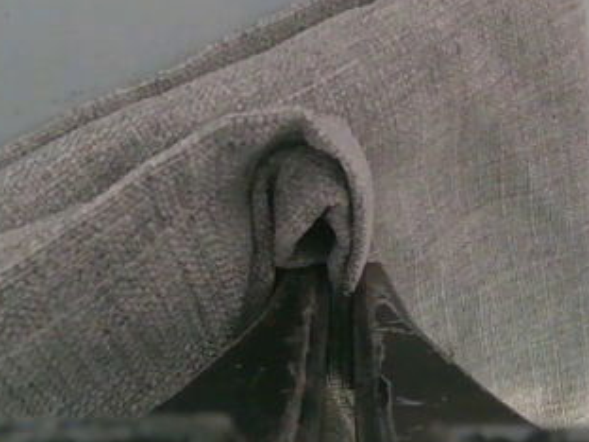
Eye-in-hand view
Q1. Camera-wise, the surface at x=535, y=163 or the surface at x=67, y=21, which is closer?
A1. The surface at x=67, y=21.

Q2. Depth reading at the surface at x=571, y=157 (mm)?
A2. 171 mm.

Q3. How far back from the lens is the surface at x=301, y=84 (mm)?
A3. 134 mm.

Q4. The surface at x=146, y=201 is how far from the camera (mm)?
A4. 122 mm.

